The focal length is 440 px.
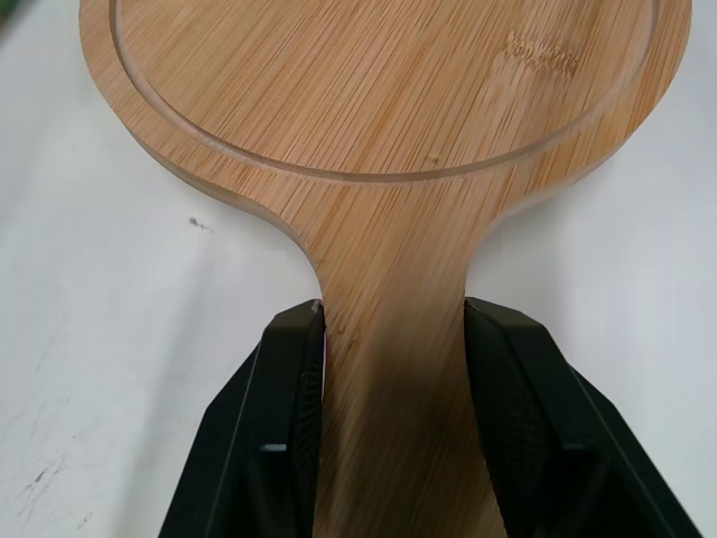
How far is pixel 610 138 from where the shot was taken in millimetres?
111

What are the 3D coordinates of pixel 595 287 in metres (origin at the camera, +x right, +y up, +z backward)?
(0.070, -0.005, -0.130)

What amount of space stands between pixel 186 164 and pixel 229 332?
48 mm

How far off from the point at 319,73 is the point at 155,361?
93 mm

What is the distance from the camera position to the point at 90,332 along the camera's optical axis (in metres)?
0.126

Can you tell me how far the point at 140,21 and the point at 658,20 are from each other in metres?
0.151

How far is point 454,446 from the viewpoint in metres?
0.086

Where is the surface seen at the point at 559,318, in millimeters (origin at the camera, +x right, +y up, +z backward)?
(58, -14, -127)

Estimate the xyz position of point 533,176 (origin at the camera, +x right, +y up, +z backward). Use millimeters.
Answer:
(43, 23, -107)

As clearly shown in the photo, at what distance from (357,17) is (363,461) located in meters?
0.121

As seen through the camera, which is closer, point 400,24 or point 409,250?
point 409,250

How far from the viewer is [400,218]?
103 millimetres

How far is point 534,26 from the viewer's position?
0.410 feet

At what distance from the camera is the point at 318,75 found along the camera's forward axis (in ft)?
0.394

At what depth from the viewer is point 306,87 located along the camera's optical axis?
0.390ft

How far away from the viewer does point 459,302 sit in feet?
0.309

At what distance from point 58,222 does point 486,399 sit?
138 mm

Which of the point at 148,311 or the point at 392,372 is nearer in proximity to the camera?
the point at 392,372

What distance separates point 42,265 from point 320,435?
0.108 meters

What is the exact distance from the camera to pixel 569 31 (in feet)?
0.405

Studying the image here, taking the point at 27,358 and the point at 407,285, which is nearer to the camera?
the point at 407,285
